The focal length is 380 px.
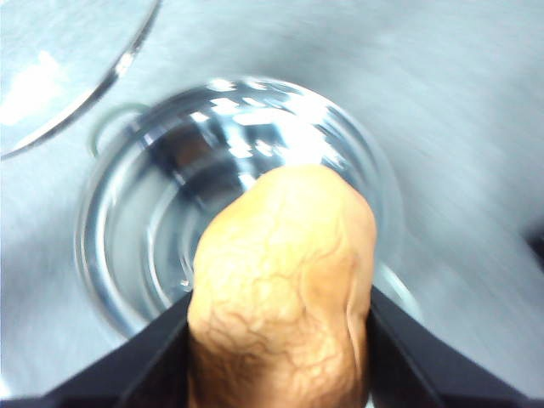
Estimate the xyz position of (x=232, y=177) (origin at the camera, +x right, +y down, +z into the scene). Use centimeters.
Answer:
(-4.8, -2.6, 39.3)

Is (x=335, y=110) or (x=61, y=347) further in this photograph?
(x=61, y=347)

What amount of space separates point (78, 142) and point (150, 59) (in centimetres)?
14.0

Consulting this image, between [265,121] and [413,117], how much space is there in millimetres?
206

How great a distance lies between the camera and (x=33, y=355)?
39.0 cm

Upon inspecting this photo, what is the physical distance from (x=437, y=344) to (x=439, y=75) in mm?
450

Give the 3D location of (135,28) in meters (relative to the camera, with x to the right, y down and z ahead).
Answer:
(-0.192, -0.233, 0.515)

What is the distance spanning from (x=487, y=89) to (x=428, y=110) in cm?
7.5

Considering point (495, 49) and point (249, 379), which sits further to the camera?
point (495, 49)

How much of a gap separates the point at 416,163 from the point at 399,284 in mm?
197

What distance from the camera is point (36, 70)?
0.504 m

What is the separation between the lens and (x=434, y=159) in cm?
43.1

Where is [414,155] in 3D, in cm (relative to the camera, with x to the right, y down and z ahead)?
(15.2, -5.4, 43.4)

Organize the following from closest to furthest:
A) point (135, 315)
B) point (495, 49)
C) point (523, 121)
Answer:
point (135, 315) → point (523, 121) → point (495, 49)

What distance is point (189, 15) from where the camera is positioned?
1.704ft

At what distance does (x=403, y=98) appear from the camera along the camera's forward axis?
1.504ft

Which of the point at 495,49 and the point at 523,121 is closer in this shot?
the point at 523,121

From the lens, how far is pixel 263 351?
3.44 inches

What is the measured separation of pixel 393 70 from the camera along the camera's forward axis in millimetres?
472

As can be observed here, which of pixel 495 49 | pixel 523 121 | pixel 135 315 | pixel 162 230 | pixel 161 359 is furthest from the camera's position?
pixel 495 49

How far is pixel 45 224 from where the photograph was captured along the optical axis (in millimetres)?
435

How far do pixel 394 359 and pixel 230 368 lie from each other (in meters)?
0.037

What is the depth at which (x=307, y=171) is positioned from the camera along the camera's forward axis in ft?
0.339
